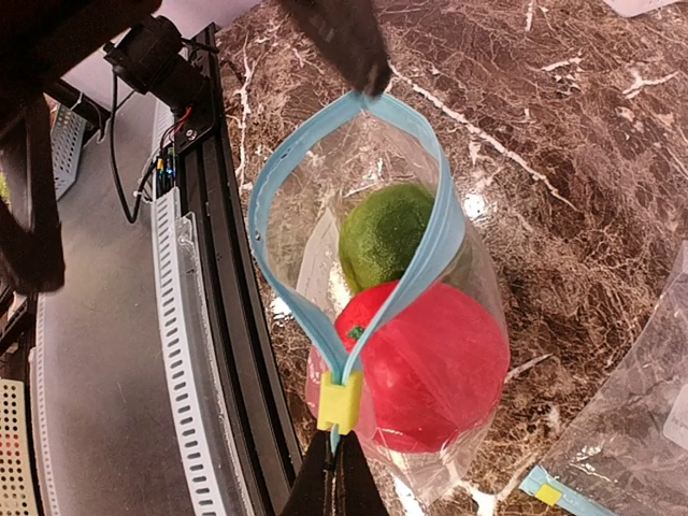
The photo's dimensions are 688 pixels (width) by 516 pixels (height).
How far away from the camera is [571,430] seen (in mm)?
169

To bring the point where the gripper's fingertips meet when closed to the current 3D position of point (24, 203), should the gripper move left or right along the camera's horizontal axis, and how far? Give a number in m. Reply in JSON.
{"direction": "left", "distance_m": 0.074}

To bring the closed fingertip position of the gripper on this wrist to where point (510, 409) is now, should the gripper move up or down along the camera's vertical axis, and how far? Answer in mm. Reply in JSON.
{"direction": "down", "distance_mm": 38}

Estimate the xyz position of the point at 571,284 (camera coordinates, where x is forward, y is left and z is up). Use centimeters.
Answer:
(19.6, -14.7, -1.6)

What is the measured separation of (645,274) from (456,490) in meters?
0.179

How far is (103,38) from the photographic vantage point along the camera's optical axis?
8.8 cm

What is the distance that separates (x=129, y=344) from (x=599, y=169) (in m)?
0.464

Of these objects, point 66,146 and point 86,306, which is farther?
point 66,146

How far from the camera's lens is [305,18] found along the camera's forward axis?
70mm

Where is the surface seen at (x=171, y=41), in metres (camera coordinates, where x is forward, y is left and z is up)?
(0.352, 0.190, 0.255)

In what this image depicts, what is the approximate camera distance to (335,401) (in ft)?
0.272

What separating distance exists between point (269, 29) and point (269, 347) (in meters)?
0.421

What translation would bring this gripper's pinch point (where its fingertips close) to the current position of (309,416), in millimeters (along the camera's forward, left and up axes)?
(152, 18, -60)

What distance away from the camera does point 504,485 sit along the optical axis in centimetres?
17.6

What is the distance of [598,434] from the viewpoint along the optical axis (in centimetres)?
16.0

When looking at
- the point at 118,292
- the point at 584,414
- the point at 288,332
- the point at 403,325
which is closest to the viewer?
the point at 403,325

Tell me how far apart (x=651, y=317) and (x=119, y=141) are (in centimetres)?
71.2

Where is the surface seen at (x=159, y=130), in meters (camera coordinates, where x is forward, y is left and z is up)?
(0.473, 0.253, 0.186)

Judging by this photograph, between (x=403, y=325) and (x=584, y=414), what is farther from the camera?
(x=584, y=414)

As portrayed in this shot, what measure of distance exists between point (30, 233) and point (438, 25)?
14.83 inches

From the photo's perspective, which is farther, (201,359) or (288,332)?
(201,359)

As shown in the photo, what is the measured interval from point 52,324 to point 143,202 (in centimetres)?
28.0

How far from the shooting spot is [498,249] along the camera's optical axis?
22.4 cm

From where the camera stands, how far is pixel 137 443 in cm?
31.0

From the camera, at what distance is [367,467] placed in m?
0.073

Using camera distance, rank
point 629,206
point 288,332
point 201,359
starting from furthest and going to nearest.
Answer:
1. point 201,359
2. point 288,332
3. point 629,206

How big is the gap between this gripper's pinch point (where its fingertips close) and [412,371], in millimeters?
46
